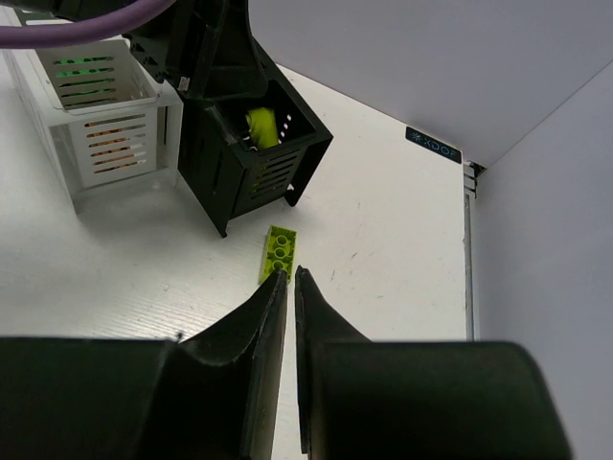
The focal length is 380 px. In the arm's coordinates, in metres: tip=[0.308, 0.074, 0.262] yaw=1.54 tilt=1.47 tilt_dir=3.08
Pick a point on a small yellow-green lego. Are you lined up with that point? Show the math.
Small yellow-green lego: pixel (261, 119)
Spot straight below the gripper: (216, 390)
Offset right in the picture ≈ -0.001 m
Offset up in the picture ≈ 0.250 m
Picture right, in the arm's axes = (cos(yaw), sin(yaw)) = (cos(1.54), sin(1.54)) = (0.031, 1.000)
Picture up, in the arm's axes = (-sin(yaw), cos(yaw)) = (-1.000, 0.031)
Move = offset right × picture right + offset up × picture up = -0.001 × (0.031, 1.000) + 0.250 × (-1.000, 0.031) = (-0.250, 0.007) m
Target = tip + move = (0.308, 0.074) + (-0.250, 0.007) = (0.058, 0.081) m
Length of the move = √((-0.250)² + 0.007²) = 0.250 m
Lined up (within 0.02 m)? 0.250 ≥ 0.02, so no
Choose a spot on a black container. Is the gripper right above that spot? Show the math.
Black container: pixel (233, 177)
Spot straight below the gripper: (216, 390)
Offset right in the picture ≈ -0.020 m (as if seen from straight overhead; perspective puts the point's pixel right of the landing spot)
Offset up in the picture ≈ 0.162 m
Picture right, in the arm's axes = (cos(yaw), sin(yaw)) = (cos(1.54), sin(1.54)) = (0.031, 1.000)
Picture up, in the arm's axes = (-sin(yaw), cos(yaw)) = (-1.000, 0.031)
Move = offset right × picture right + offset up × picture up = -0.020 × (0.031, 1.000) + 0.162 × (-1.000, 0.031) = (-0.163, -0.015) m
Target = tip + move = (0.308, 0.074) + (-0.163, -0.015) = (0.145, 0.059) m
Length of the move = √((-0.163)² + (-0.015)²) = 0.164 m
Lined up (within 0.02 m)? 0.164 ≥ 0.02, so no
